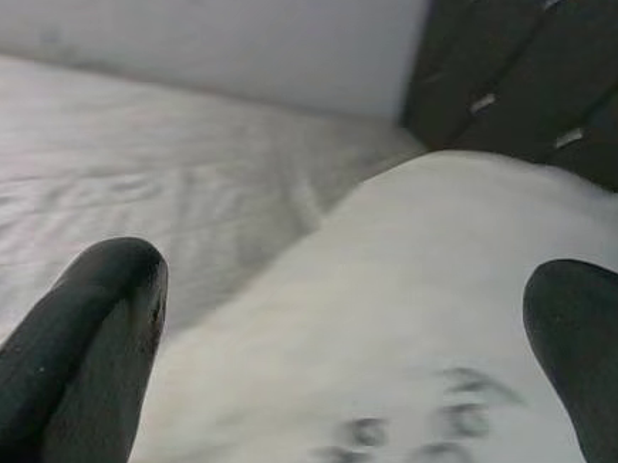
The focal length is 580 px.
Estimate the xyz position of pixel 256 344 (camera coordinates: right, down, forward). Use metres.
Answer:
(-0.028, 0.060, 0.310)

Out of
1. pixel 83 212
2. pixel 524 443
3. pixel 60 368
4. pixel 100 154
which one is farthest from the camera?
pixel 100 154

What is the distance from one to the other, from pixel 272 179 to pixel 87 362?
0.83 meters

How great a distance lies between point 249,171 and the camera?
900 millimetres

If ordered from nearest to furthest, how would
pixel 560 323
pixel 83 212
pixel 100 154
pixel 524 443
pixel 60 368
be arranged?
pixel 60 368 < pixel 560 323 < pixel 524 443 < pixel 83 212 < pixel 100 154

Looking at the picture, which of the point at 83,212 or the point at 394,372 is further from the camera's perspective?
the point at 83,212

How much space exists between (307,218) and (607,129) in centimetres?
38.9

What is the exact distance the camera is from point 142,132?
965 mm

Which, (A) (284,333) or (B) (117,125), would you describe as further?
(B) (117,125)

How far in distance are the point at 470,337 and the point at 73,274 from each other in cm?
24.4

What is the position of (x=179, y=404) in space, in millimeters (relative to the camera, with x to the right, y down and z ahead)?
(-64, 86, 287)

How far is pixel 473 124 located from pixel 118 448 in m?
1.02

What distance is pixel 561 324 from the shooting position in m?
0.09

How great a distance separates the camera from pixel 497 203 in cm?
45.8

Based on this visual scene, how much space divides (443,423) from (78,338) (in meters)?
0.22

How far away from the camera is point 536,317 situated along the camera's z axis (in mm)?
102

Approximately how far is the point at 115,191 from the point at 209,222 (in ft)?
0.42

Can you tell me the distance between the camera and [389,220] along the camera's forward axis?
43.2cm

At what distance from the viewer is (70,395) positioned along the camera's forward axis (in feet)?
0.21

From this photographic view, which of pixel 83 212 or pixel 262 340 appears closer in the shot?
pixel 262 340

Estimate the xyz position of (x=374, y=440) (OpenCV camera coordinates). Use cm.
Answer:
(3.0, 9.4, 26.0)

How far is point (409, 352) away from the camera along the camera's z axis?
0.29 m

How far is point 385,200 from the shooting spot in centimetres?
49.1
